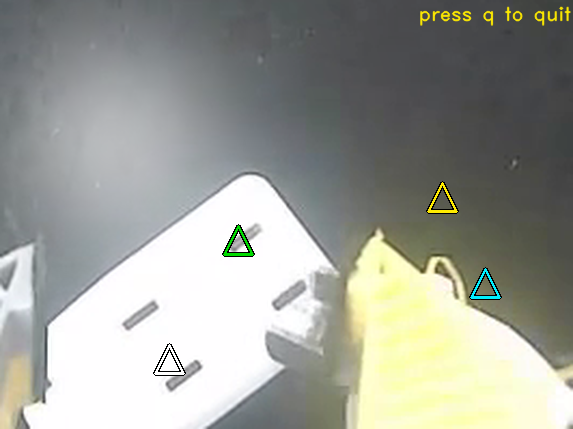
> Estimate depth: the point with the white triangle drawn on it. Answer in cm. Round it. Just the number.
16
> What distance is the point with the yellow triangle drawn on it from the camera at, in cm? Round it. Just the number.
19
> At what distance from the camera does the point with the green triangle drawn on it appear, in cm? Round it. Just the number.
17
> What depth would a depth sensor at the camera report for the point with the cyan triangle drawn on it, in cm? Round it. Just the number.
19
